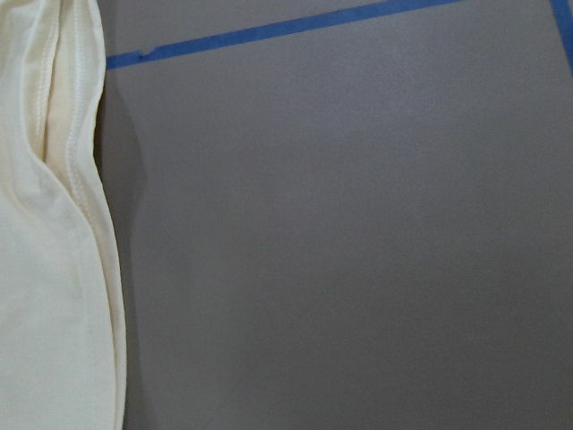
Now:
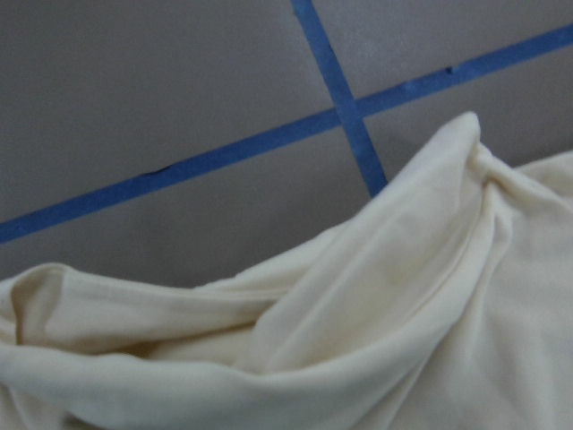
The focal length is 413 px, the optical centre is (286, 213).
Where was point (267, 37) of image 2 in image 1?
out of view
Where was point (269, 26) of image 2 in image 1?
out of view
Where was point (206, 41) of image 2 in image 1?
out of view
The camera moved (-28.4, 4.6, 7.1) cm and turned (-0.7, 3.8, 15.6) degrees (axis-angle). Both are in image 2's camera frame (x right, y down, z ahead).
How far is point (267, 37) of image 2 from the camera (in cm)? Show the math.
Match in image 1: out of view, so can't triangulate
Depth: about 21.3 cm
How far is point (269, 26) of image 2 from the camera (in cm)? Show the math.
Match in image 1: out of view, so can't triangulate
Depth: about 21.4 cm
